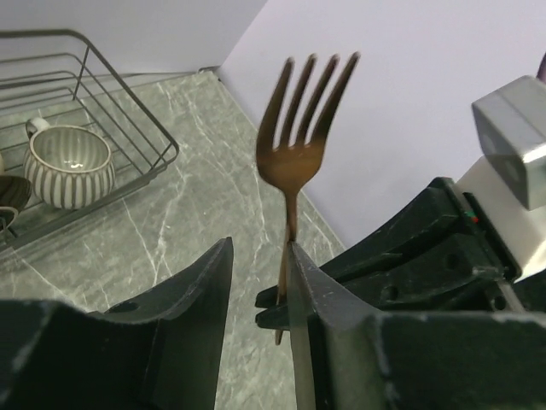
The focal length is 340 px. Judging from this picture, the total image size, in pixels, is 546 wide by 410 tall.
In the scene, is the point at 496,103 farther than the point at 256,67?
No

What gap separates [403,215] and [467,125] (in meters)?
0.538

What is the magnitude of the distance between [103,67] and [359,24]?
1.532 ft

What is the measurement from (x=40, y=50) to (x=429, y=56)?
61.8 centimetres

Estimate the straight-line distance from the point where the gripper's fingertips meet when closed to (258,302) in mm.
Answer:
64

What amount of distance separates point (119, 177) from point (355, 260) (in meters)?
0.455

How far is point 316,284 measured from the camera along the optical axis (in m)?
0.093

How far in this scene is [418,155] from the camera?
2.209ft

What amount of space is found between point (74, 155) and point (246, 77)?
46.6 centimetres

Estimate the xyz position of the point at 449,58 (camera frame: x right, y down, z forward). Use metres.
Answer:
(0.308, -0.258, 0.574)

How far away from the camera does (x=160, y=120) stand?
2.070 ft

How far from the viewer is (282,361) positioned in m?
0.571

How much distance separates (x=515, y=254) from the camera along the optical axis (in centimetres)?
14.8

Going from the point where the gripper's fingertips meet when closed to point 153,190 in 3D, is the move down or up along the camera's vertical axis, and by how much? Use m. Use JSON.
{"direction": "up", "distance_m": 0.045}

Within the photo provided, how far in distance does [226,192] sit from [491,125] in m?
0.550

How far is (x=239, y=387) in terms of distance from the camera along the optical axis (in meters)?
0.505

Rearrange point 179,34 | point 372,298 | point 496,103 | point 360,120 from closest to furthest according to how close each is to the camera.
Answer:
point 496,103 → point 372,298 → point 179,34 → point 360,120

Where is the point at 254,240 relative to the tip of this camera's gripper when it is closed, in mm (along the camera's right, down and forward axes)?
(-27, 46, 497)

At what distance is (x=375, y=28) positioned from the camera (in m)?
0.609

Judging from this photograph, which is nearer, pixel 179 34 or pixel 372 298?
pixel 372 298

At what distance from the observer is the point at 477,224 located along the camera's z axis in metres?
0.165

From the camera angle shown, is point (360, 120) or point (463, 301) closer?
point (463, 301)

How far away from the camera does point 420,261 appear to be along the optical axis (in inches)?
6.33

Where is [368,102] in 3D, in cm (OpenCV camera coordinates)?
(19.7, -21.1, 67.5)

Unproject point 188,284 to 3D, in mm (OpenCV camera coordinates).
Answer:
(-23, 21, 91)

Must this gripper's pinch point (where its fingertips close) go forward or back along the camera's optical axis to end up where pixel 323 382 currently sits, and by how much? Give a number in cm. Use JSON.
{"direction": "back", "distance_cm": 9.5}

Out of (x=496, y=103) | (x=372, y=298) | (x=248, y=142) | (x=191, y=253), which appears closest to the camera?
(x=496, y=103)
